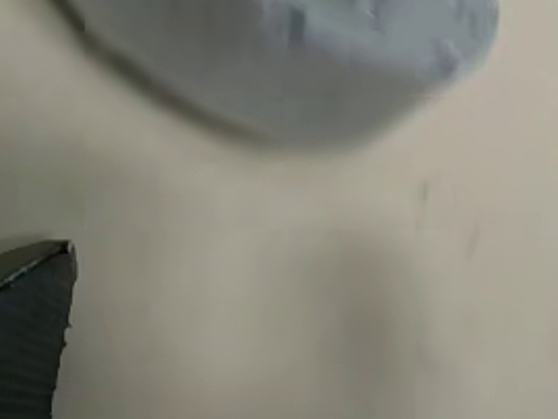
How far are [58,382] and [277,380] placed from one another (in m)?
0.035

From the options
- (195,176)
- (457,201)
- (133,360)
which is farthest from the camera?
(457,201)

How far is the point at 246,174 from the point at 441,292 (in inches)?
1.77

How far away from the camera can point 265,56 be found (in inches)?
4.65

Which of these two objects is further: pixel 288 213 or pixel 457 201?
pixel 457 201

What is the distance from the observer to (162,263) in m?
0.120

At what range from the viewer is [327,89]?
126mm

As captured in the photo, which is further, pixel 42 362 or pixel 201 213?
pixel 201 213

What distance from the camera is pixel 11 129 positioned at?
115 millimetres

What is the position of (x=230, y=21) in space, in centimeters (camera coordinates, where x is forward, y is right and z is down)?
(11.3, -0.7, -2.6)

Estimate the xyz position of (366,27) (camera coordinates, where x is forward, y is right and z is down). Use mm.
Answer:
(121, 13, -27)

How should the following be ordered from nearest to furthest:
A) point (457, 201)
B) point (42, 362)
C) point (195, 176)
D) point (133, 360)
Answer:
1. point (42, 362)
2. point (133, 360)
3. point (195, 176)
4. point (457, 201)

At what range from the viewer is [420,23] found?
0.131 m

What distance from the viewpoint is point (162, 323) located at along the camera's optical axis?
115 millimetres

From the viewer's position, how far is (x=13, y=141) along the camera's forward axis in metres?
0.114

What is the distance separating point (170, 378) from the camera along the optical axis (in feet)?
0.366

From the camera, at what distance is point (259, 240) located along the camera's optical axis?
134 mm

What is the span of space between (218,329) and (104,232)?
2.2 cm

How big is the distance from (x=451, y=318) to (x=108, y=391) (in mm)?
73

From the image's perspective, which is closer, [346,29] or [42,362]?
[42,362]

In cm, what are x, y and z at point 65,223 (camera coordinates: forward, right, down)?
(11.3, -3.0, 0.2)

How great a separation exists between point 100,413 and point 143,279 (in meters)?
0.021
